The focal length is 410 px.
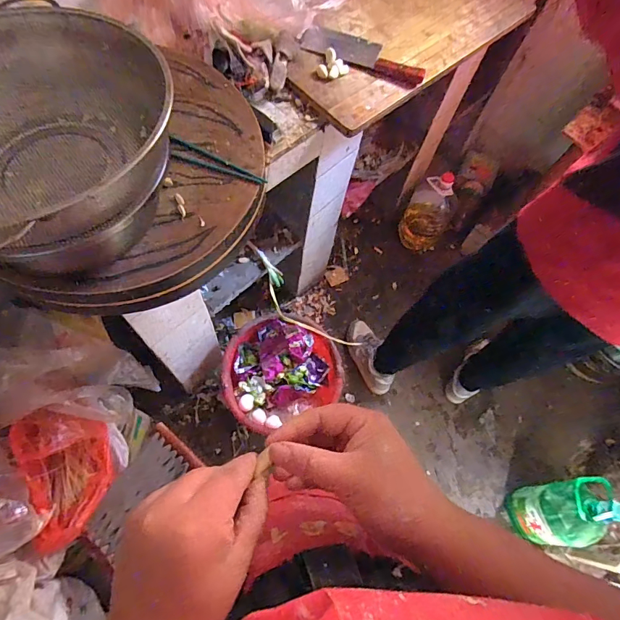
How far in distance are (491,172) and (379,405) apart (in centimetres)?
115.2

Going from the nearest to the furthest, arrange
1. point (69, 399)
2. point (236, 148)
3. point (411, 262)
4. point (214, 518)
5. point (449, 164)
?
point (214, 518), point (236, 148), point (69, 399), point (411, 262), point (449, 164)

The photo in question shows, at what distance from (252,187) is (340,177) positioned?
0.487 m

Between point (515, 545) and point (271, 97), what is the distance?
2.569 ft

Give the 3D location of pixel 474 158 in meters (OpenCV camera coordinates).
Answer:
(0.725, -0.668, 1.789)

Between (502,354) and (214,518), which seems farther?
(502,354)

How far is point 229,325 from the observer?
142.1 centimetres

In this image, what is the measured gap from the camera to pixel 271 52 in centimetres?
77.2

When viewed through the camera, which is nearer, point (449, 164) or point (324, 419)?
point (324, 419)

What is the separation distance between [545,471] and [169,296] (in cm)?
140.9

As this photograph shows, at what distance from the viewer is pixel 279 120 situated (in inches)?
30.16

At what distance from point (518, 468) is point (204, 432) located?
1.060 metres

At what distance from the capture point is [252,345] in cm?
122.0

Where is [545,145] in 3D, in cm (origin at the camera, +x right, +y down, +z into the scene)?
(90.8, -63.5, 156.6)

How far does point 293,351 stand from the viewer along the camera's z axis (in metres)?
1.122

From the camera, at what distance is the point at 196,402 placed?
1.323m

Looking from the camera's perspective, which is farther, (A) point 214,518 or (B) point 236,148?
(B) point 236,148

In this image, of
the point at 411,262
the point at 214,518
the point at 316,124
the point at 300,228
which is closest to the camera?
the point at 214,518

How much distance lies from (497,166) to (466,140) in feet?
0.596

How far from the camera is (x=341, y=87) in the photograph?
78.2 centimetres

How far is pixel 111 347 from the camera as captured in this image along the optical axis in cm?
100.0

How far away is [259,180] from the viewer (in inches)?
23.97

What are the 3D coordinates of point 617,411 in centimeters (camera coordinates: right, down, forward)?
(107.7, 35.7, 142.4)
